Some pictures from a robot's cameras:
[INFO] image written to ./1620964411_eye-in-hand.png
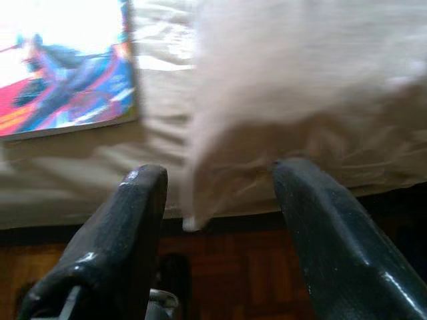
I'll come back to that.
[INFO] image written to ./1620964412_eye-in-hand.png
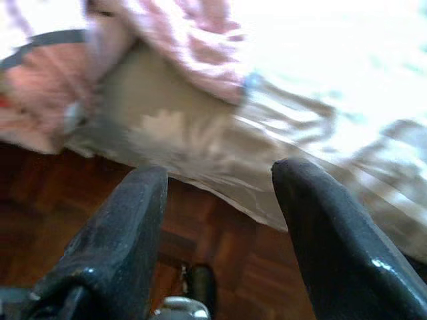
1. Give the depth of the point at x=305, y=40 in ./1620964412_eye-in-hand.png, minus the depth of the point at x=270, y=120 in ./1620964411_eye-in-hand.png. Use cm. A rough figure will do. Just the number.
11
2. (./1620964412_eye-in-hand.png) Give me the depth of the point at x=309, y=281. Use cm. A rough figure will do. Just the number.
8
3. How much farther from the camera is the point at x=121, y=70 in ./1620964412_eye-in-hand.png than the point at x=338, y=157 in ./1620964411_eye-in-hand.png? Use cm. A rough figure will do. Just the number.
6
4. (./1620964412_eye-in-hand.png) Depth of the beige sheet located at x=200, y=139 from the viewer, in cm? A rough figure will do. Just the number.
32
